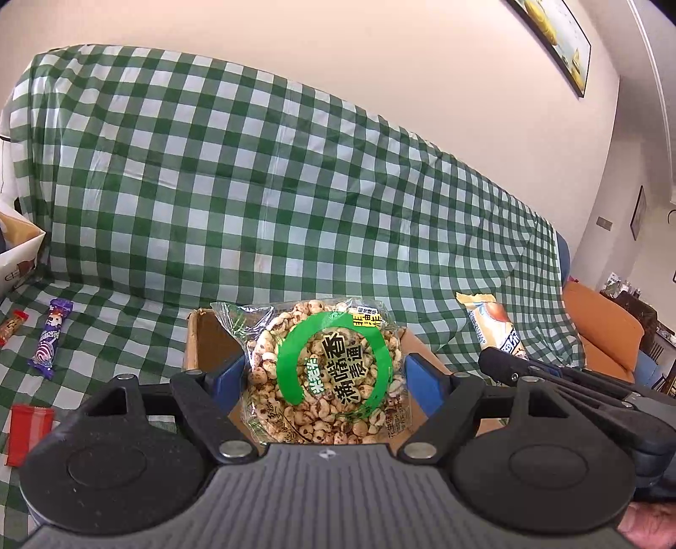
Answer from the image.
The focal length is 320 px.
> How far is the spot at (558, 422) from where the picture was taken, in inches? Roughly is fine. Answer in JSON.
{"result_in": 2}
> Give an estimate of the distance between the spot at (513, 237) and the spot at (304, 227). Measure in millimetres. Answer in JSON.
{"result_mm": 708}
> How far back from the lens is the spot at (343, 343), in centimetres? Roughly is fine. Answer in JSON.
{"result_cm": 14}
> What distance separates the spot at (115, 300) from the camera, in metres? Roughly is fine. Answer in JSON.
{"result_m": 0.43}
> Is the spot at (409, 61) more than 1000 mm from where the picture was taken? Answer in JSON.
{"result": false}
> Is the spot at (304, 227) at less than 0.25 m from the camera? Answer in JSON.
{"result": false}
